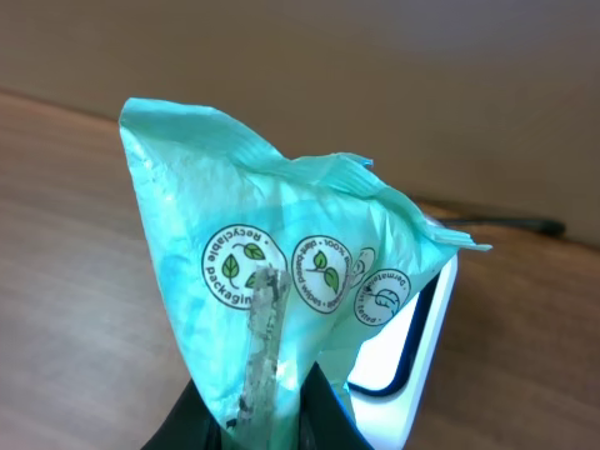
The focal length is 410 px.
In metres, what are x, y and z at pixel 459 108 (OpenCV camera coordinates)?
(0.084, -0.062, 0.223)

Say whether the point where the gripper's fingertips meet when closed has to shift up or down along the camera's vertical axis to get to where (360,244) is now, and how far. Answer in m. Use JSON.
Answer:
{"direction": "up", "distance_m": 0.031}

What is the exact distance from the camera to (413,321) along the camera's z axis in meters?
0.20

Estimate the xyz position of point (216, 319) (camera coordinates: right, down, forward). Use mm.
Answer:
(-14, 16, 69)

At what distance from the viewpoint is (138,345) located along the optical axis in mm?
269

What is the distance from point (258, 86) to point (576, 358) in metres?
0.26

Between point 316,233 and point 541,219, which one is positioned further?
point 541,219

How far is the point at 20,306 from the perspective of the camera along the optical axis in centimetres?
28.2

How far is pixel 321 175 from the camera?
88 mm

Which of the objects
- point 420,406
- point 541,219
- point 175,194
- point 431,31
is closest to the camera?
point 175,194

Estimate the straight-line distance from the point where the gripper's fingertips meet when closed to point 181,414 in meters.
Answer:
0.03

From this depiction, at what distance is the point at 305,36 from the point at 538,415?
0.25 meters

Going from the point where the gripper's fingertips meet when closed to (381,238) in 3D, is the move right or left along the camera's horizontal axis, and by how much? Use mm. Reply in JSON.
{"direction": "right", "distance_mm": 26}

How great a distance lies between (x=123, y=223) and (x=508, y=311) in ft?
0.94

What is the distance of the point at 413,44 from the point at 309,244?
15.8 cm

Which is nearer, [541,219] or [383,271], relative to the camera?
[383,271]

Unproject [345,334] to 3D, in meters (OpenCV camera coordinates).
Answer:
(0.010, 0.025, 0.095)

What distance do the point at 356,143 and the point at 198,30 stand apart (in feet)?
0.40

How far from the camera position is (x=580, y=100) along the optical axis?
197mm

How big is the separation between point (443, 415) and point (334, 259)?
218mm

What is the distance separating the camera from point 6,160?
0.34 m

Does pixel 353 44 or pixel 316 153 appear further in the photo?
pixel 316 153

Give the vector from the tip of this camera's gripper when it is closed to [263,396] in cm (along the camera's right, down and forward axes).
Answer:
(0.3, -0.7, -2.9)

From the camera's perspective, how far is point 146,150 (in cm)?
7.2

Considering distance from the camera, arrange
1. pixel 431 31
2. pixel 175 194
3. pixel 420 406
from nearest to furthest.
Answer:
pixel 175 194 → pixel 431 31 → pixel 420 406

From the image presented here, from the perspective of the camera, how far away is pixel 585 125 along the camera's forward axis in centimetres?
20.7

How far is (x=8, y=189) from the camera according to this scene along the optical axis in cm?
32.8
